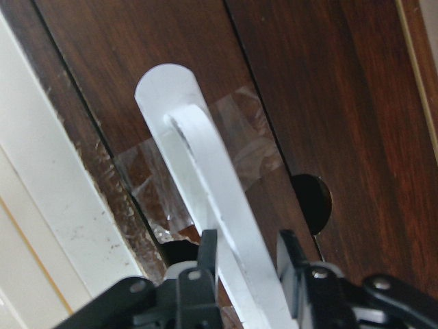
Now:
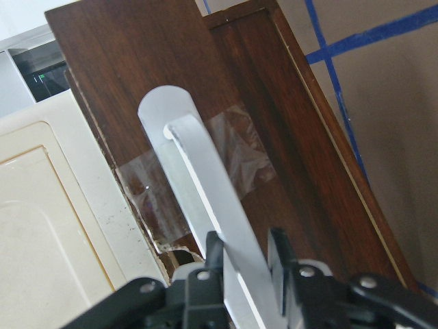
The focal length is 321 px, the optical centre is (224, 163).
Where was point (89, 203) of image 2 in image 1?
[38, 206]
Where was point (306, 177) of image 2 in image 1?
[384, 165]
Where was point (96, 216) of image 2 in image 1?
[53, 228]
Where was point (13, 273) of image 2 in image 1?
out of view
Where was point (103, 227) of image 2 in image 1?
[66, 246]
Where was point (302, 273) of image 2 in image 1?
on the gripper
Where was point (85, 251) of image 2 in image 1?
[36, 285]
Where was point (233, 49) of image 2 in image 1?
out of view
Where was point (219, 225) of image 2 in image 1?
moved
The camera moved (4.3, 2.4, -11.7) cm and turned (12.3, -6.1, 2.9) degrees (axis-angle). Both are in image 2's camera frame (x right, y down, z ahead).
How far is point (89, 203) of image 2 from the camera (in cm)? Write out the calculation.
Match in image 1: (38, 206)
Lens distortion: small
With the camera's turn undone = (38, 206) rotated by (-12.3, 6.1, -2.9) degrees = (77, 284)
Parallax in y = 284 - 203 = 81 px
Pixels from centre = 284 - 163 = 121 px
Depth = (focal length × move down - pixels from centre × move ahead) / parallax = (321 × 2.4 - 121 × (-11.7)) / 81 = (770.4 - (-1415.7)) / 81 = 2186.1 / 81 = 27.0 cm
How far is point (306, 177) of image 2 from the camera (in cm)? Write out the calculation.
Match in image 1: (384, 165)
Lens distortion: small
With the camera's turn undone = (384, 165) rotated by (-12.3, 6.1, -2.9) degrees = (435, 228)
Parallax in x = 435 - 306 = 129 px
Pixels from centre = 435 - 224 = 211 px
Depth = (focal length × move right - pixels from centre × move ahead) / parallax = (321 × 4.3 - 211 × (-11.7)) / 129 = (1380.3 - (-2468.7)) / 129 = 3849 / 129 = 29.8 cm
